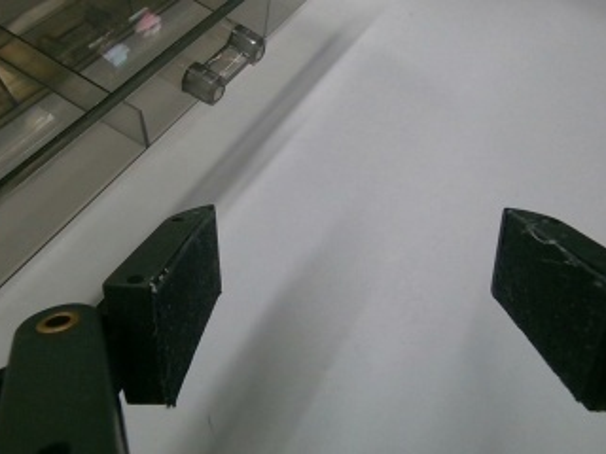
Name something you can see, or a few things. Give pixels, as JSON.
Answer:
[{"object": "clear compartment box", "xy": [31, 114]}]

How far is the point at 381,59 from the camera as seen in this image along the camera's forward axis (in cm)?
22.2

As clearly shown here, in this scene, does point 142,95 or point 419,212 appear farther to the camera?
point 419,212

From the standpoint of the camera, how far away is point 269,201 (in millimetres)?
170

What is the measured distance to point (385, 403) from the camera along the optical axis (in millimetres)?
135

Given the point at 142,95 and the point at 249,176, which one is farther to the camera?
the point at 249,176

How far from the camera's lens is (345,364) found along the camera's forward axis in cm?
14.0

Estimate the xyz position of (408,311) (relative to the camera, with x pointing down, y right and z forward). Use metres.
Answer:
(0.032, 0.039, 0.152)

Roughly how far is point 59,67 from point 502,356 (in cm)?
17.8

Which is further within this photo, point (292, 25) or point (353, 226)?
point (292, 25)

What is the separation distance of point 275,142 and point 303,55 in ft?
0.204

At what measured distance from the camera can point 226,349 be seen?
0.457 ft

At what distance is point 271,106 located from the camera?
0.196 metres

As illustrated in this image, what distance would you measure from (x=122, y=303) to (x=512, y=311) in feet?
0.267

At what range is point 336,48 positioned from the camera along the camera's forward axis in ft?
0.728

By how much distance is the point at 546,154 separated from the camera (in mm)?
201

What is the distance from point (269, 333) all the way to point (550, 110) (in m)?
0.191

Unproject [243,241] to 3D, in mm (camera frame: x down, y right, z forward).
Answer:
(6, -23, 160)
